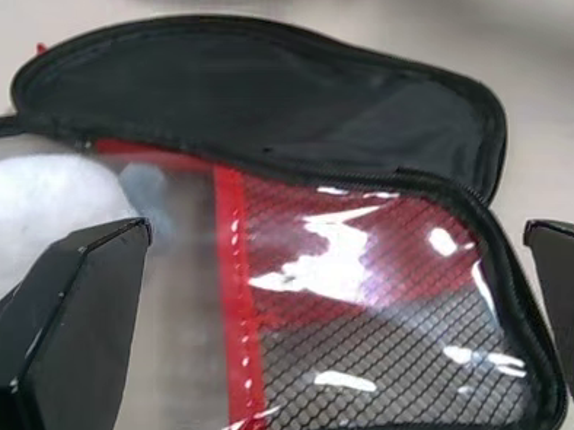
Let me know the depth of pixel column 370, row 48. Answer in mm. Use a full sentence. Measured from the camera, pixel column 370, row 48 is 360 millimetres away.
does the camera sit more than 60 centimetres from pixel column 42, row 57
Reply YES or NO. NO
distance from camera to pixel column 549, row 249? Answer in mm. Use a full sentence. Seen from the camera, pixel column 549, row 249 lies at a depth of 98 millimetres.
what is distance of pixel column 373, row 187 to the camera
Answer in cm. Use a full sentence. From where the picture was taken, pixel column 373, row 187 is about 24.5 centimetres away.
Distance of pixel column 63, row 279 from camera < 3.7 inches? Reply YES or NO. YES
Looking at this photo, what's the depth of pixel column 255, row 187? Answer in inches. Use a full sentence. The depth of pixel column 255, row 187 is 9.6 inches.
